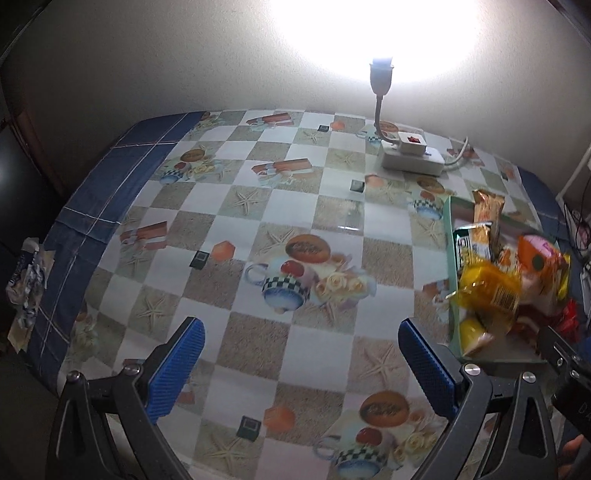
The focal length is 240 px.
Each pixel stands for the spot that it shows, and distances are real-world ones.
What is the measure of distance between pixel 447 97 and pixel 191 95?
1.970ft

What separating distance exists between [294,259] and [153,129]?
1.766ft

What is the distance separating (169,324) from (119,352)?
0.284ft

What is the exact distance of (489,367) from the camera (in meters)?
0.167

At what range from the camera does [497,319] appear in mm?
207

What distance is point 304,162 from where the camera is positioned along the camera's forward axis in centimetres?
36.8

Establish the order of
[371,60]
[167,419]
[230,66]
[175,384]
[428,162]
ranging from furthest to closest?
[230,66] > [428,162] > [371,60] > [167,419] > [175,384]

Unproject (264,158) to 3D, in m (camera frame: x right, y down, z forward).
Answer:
(-0.053, -0.136, 0.378)

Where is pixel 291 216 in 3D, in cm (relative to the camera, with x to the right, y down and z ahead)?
(-0.5, -3.1, 30.7)

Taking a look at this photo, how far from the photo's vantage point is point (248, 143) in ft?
1.344

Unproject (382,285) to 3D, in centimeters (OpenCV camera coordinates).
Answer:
(9.7, 5.0, 24.9)

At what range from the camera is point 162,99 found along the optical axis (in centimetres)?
49.1

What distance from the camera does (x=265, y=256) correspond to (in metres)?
0.275

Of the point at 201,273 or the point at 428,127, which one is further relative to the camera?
the point at 428,127

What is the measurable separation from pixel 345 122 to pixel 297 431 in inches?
20.11

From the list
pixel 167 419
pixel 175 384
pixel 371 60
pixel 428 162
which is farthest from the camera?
pixel 428 162

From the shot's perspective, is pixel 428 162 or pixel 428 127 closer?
pixel 428 162

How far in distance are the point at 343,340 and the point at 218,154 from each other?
363mm

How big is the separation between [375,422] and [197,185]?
395 millimetres

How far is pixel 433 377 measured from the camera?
66 millimetres

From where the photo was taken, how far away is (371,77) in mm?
260

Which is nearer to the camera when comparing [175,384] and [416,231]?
[175,384]

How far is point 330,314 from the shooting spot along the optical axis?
9.24 inches
